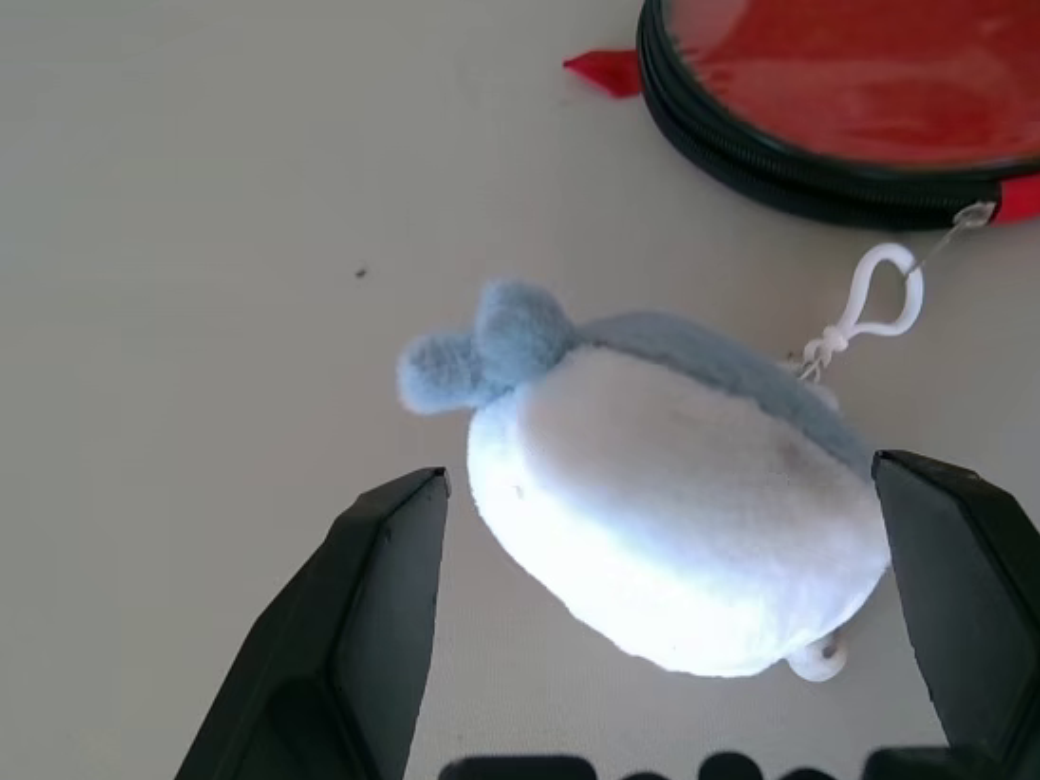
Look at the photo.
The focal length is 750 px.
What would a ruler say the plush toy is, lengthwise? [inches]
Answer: I'd put the plush toy at 3.7 inches.
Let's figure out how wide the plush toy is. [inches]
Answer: Approximately 2.4 inches.
